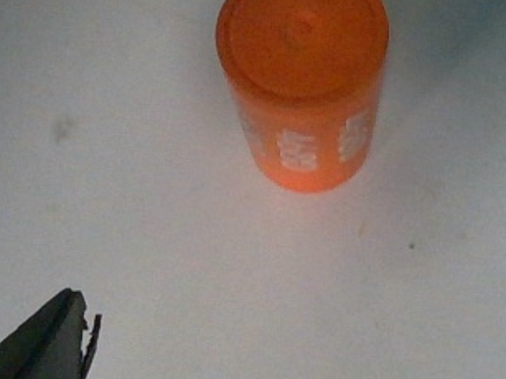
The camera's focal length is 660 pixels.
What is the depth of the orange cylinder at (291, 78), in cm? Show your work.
Actual span ≈ 4.2 cm
Endpoints: (234, 97), (386, 48)
Span in the image = √((386 − 234)² + (97 − 48)²) = 160 px
Distance = focal length × actual span / span in the image = 660 × 4.2 / 160 = 17.3 cm
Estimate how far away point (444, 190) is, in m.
0.243
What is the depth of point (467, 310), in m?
0.227
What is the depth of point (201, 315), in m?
0.233
